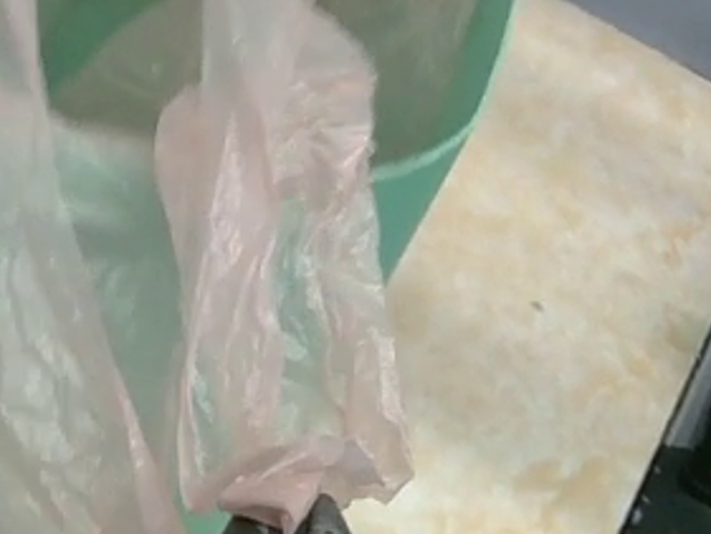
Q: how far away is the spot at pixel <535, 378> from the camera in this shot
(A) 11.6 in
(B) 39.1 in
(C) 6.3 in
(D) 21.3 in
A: D
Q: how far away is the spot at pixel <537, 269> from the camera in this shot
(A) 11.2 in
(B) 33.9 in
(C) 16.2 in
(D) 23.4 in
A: D
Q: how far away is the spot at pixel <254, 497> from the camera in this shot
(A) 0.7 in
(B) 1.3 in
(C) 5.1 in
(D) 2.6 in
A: C
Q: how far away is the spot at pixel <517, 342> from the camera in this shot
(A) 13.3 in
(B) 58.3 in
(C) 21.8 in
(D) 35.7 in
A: C
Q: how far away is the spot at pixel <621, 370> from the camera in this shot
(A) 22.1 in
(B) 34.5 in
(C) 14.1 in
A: A
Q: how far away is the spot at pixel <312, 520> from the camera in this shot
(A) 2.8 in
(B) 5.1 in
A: B
